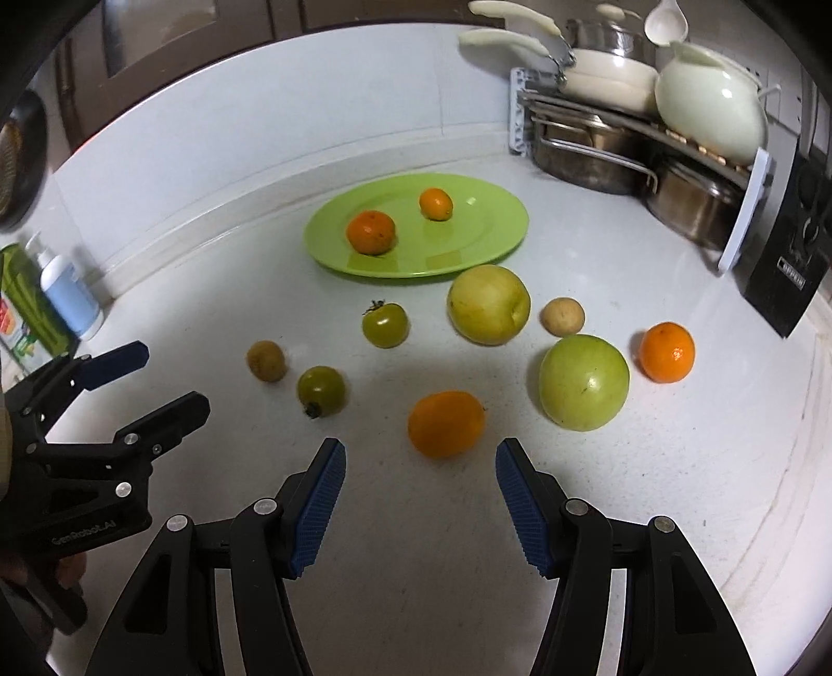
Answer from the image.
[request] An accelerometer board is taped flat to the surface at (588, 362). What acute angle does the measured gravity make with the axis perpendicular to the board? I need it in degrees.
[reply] ~19°
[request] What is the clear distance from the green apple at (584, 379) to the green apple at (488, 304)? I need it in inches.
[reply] ~1.2 inches
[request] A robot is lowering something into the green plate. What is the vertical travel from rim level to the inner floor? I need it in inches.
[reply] ~0.6 inches
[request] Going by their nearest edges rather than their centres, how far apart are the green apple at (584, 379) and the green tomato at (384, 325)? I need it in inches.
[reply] ~3.4 inches
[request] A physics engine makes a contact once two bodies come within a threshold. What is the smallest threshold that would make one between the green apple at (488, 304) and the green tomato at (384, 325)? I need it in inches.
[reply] ~1.0 inches
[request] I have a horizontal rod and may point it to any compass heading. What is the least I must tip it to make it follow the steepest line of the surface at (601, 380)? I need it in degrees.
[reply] ~30°
